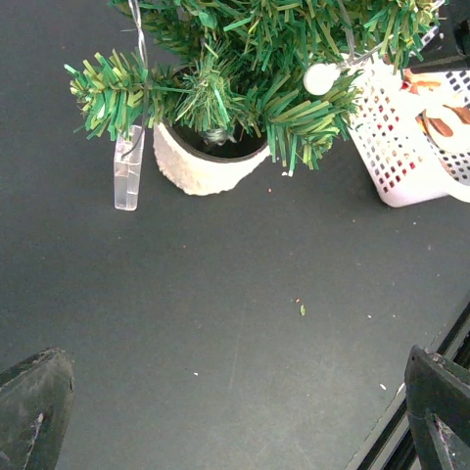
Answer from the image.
Q1. Relative to the point where the closed fingertips meet, find the position of the white ball along the camera axes x right, y down, z forward. Give the answer in centimetres.
A1. [4.0, -11.4, 9.8]

